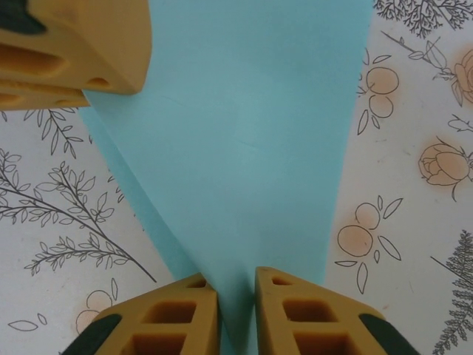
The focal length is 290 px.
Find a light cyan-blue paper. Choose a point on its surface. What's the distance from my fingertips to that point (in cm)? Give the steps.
Where the fingertips would meet: pixel (238, 283), depth: about 9.4 cm
Light cyan-blue paper: pixel (230, 140), depth: about 10.0 cm
Ahead = object depth - fingertip depth = 10.0 - 9.4 = 0.6 cm
Right of the fingertips: about -0.3 cm
Down from the fingertips: about -4.6 cm
Total distance = sqrt(ahead^2 + right^2 + down^2) = sqrt(0.6^2 + (-0.3)^2 + (-4.6)^2) = 4.6 cm
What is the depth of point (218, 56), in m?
0.10
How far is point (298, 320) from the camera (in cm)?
7.4
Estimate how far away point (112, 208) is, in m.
0.10
